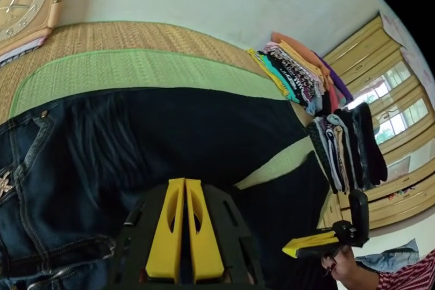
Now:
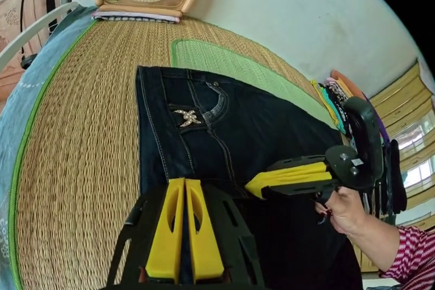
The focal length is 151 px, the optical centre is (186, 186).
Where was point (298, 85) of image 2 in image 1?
[224, 61]
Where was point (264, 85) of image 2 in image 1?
[150, 82]
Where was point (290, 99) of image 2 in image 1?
[199, 84]
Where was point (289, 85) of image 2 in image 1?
[205, 65]
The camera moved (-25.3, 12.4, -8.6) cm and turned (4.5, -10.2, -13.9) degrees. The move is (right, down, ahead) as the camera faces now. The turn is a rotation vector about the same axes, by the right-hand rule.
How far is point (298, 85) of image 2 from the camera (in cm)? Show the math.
Match in image 1: (224, 61)
Lens distortion: too large to triangulate
Depth by eye ≈ 60.7 cm
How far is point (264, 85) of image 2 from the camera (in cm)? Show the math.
Match in image 1: (150, 82)
Lens distortion: too large to triangulate
Depth by eye ≈ 43.5 cm
